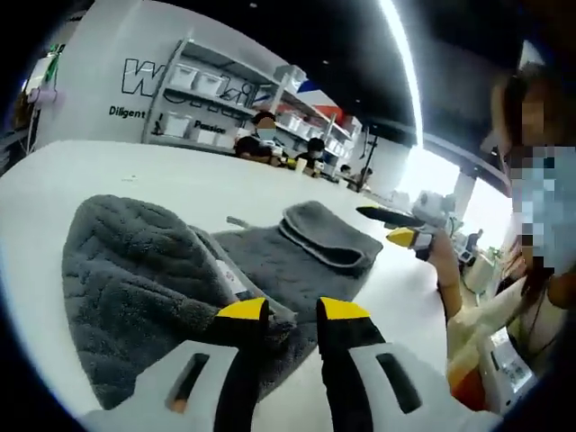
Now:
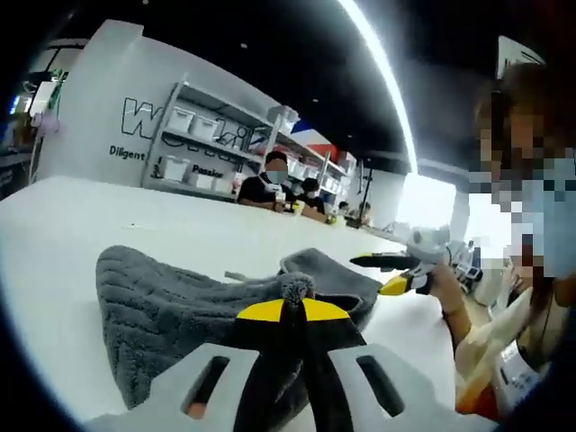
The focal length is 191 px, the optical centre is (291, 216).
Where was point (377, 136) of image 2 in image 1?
[386, 105]
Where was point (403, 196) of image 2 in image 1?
[406, 168]
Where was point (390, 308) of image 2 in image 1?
[389, 268]
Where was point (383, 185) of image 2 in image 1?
[387, 154]
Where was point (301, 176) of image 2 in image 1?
[305, 136]
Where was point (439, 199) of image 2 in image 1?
[441, 176]
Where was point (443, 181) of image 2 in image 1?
[447, 159]
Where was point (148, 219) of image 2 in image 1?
[148, 169]
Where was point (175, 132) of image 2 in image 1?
[177, 89]
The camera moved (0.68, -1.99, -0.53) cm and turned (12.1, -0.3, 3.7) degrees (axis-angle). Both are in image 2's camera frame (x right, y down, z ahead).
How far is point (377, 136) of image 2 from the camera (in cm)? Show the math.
Match in image 1: (386, 105)
Lens distortion: too large to triangulate
Estimated depth ≈ 390.1 cm
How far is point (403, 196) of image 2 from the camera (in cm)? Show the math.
Match in image 1: (406, 168)
Lens distortion: too large to triangulate
Estimated depth ≈ 526.7 cm
